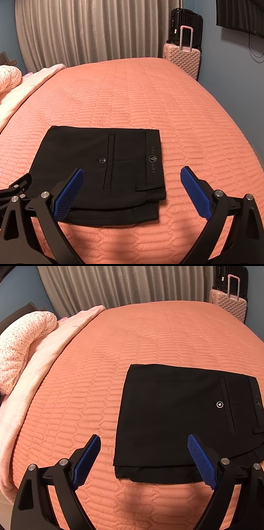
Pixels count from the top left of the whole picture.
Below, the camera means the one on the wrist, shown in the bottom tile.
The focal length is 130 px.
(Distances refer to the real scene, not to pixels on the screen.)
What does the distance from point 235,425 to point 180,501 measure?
180 millimetres

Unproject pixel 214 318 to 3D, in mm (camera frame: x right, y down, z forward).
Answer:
(472, -486, 510)

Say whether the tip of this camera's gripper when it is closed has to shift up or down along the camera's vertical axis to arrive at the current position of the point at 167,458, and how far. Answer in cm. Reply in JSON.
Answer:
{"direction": "down", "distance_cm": 6.3}

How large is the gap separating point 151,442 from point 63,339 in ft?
2.365

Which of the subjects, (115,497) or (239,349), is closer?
(115,497)

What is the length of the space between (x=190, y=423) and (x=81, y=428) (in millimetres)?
244

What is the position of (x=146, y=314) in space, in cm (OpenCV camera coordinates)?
(7.6, -50.6, 64.1)

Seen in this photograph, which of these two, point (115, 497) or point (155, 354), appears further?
point (155, 354)

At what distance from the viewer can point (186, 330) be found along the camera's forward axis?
44.3 cm

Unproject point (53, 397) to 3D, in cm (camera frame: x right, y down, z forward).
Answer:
(-27.1, -0.3, 37.5)

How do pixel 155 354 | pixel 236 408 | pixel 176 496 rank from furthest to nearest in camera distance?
pixel 155 354 > pixel 236 408 > pixel 176 496

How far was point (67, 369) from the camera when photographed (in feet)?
1.501

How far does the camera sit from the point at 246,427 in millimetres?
172

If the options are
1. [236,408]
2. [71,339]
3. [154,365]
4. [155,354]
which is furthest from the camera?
[71,339]

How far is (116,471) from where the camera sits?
0.627 ft

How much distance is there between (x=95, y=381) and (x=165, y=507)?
1.179 ft

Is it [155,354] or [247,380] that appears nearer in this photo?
[247,380]

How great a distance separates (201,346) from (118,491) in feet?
1.546

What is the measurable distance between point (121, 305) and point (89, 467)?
1.792 meters

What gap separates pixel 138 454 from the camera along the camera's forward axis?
204mm

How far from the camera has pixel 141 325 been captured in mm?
540

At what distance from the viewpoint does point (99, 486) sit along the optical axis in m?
0.186

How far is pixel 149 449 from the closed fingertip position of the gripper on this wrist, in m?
0.093

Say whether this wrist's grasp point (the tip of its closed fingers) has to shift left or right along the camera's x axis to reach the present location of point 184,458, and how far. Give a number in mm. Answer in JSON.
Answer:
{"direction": "right", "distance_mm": 74}

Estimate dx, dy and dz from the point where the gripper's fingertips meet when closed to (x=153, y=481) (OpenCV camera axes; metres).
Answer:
(0.019, 0.095, 0.039)

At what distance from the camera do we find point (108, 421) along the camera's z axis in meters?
0.280

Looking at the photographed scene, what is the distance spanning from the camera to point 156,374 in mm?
294
